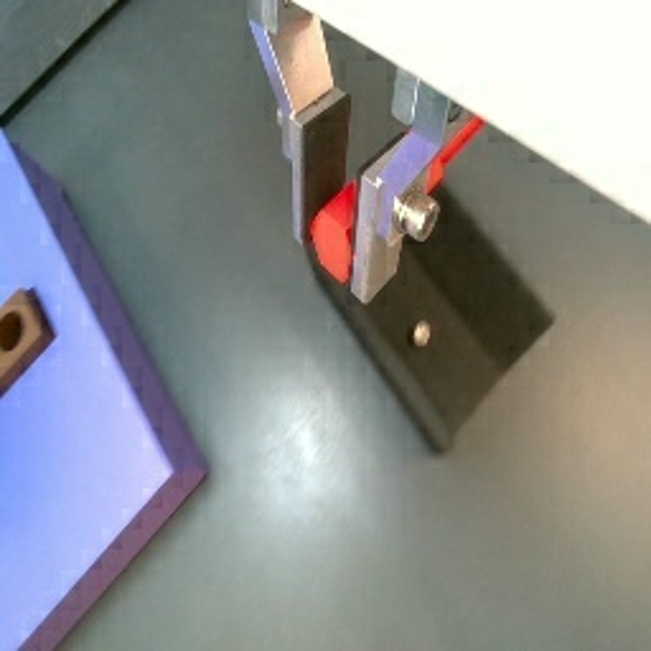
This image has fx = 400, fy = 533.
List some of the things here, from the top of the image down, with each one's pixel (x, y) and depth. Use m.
black metal bracket: [456, 316]; 0.258 m
blue board: [95, 453]; 0.222 m

